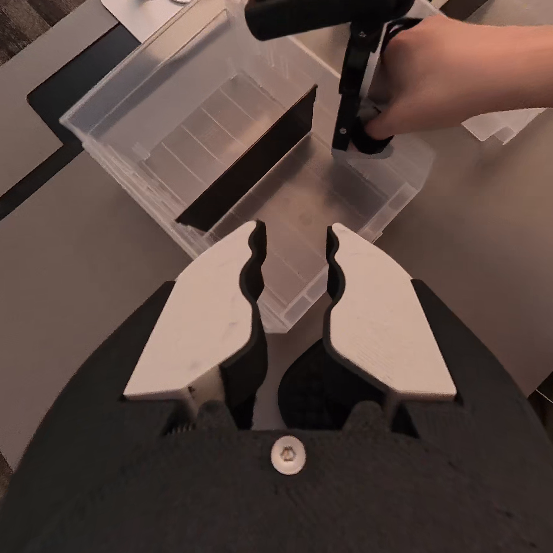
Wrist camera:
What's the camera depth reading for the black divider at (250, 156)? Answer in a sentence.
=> The depth of the black divider at (250, 156) is 301 millimetres.
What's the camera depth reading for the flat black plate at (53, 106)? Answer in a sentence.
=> The depth of the flat black plate at (53, 106) is 401 millimetres.
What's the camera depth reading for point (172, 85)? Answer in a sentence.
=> The depth of point (172, 85) is 330 millimetres.
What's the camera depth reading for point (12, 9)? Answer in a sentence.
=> The depth of point (12, 9) is 1276 millimetres.
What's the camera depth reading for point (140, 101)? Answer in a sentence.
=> The depth of point (140, 101) is 318 millimetres.
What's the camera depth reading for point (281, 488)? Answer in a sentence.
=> The depth of point (281, 488) is 50 millimetres.
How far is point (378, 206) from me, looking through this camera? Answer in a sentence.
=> From the look of it, point (378, 206) is 347 millimetres from the camera.
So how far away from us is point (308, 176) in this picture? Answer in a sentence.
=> The range from the camera to point (308, 176) is 359 millimetres.
